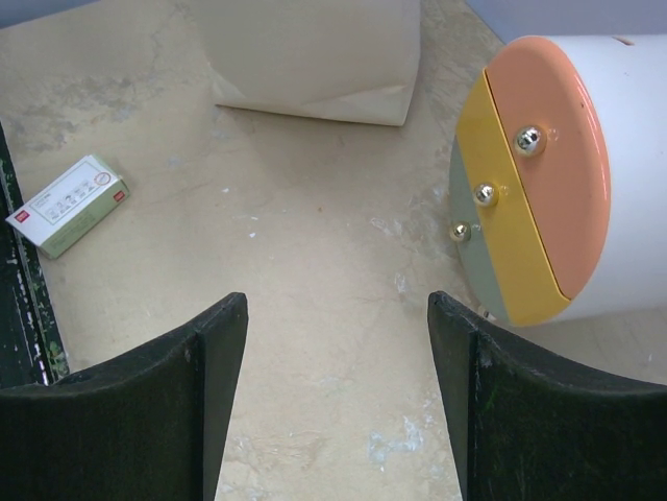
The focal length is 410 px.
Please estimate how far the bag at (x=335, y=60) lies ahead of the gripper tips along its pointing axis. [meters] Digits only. 0.373
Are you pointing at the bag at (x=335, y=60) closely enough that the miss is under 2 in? no
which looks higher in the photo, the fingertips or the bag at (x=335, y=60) the bag at (x=335, y=60)
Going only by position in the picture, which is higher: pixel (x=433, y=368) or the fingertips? the fingertips
